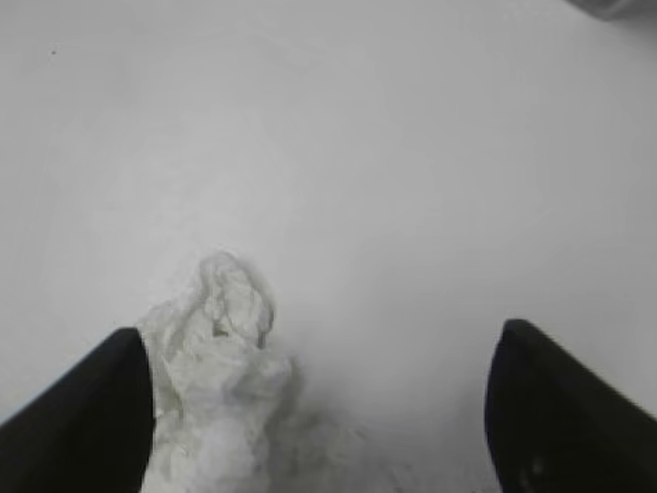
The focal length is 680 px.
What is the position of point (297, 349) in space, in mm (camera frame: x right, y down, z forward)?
(-10, 32, 213)

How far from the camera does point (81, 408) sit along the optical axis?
0.297 ft

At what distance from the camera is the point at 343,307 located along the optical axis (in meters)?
0.21

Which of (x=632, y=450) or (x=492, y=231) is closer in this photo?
(x=632, y=450)

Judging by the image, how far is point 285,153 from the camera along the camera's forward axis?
21.9 centimetres

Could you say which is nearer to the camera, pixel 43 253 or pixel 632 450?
pixel 632 450

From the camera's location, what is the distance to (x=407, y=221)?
218 millimetres

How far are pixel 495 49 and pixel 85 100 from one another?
13.4cm

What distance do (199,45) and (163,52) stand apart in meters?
0.01

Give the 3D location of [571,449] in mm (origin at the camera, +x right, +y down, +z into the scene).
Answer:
(31, 26, 88)

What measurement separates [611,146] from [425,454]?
0.380 ft

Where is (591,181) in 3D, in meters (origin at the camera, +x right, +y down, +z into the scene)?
(0.085, -0.021, 0.221)

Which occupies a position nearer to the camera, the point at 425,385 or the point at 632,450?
the point at 632,450

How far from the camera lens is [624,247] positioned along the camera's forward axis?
0.22 meters

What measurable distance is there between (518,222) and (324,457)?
0.315 ft

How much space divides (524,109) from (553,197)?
0.03 meters

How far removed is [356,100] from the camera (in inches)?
8.70

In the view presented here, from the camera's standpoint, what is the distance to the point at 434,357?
214 mm

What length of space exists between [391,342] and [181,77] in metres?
0.11

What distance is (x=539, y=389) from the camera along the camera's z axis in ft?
0.32

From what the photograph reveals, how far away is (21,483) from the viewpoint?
74 millimetres
